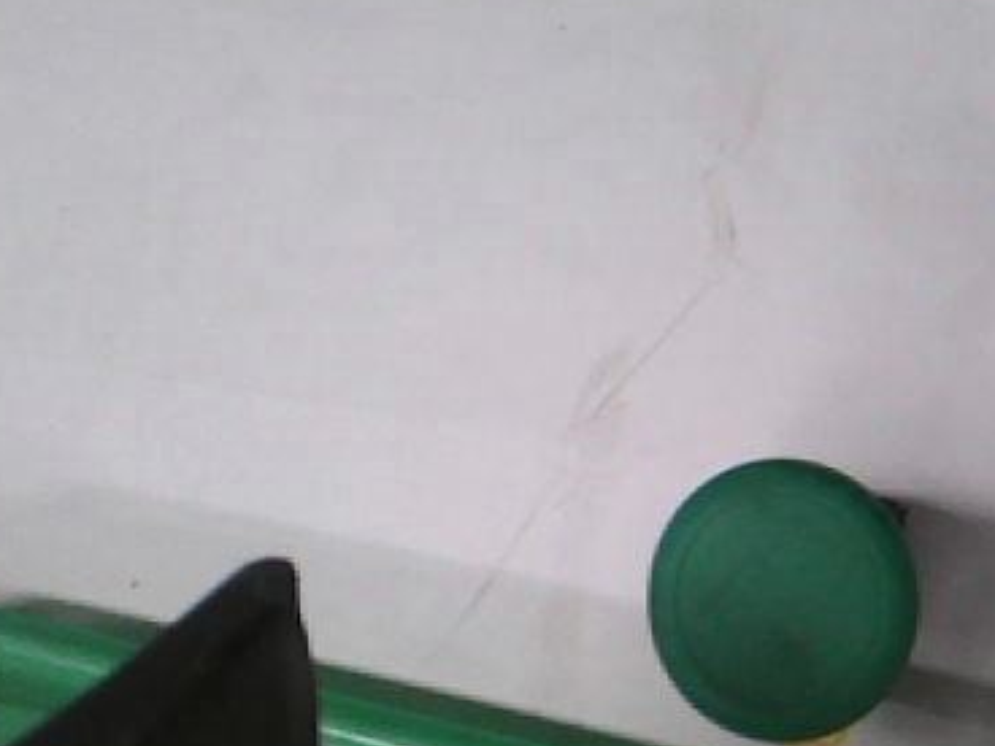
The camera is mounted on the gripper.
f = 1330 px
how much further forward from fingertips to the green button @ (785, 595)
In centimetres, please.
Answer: Roughly 6.3 centimetres.
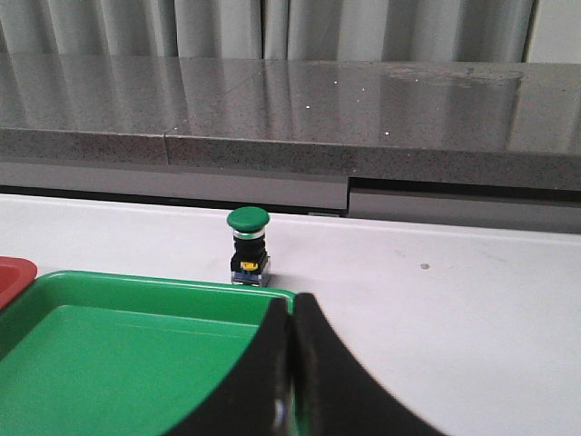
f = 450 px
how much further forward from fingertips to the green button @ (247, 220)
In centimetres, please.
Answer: Roughly 26.7 centimetres.
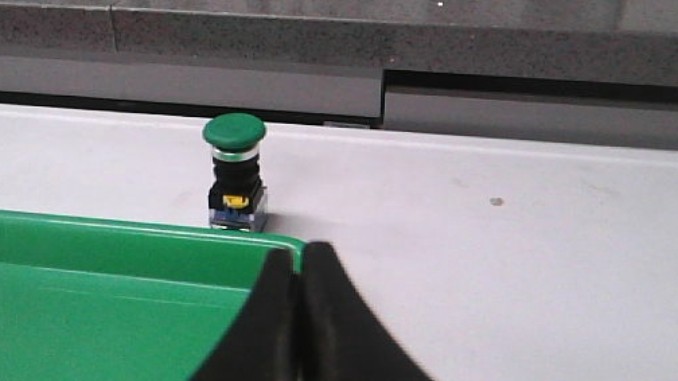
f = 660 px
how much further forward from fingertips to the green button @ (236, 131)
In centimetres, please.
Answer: Roughly 26.9 centimetres.
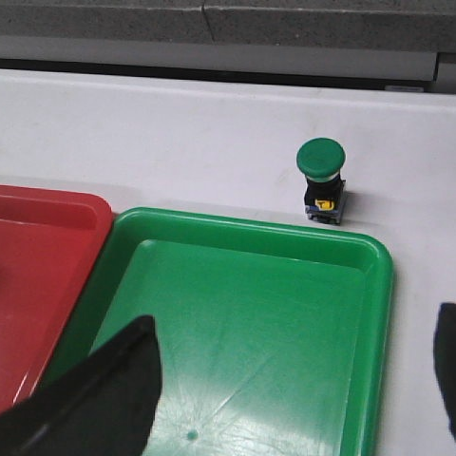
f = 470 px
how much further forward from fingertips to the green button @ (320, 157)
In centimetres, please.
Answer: Roughly 25.8 centimetres.
